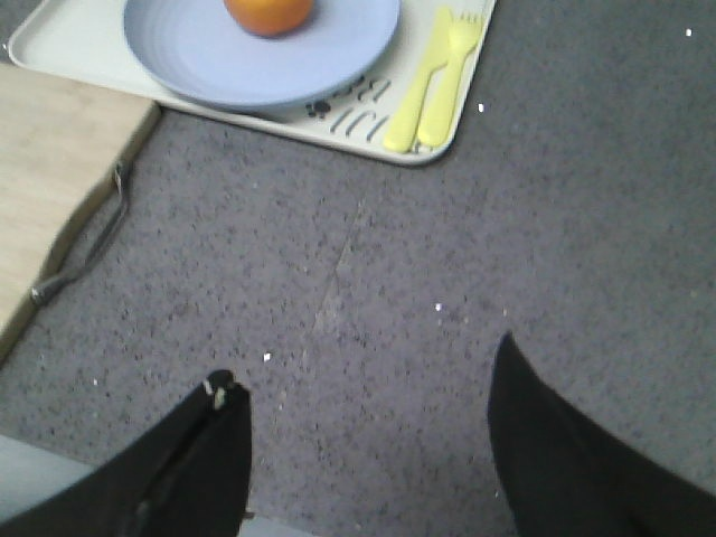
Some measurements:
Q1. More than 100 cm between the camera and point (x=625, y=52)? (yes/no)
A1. no

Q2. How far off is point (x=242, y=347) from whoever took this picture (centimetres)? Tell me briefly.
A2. From where the picture was taken, point (x=242, y=347) is about 34.3 cm away.

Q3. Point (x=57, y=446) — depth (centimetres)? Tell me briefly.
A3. Relative to the camera, point (x=57, y=446) sits at a depth of 31.5 cm.

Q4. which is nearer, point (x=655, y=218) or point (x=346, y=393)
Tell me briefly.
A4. Point (x=655, y=218) and point (x=346, y=393) differ in depth, and the closer of them is point (x=346, y=393).

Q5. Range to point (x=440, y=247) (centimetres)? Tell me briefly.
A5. The estimated depth of point (x=440, y=247) from the camera is 37.5 cm.

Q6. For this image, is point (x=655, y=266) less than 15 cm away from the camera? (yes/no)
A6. no

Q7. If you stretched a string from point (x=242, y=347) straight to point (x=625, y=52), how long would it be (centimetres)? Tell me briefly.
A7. A string stretched from point (x=242, y=347) to point (x=625, y=52) would measure 39.2 cm.

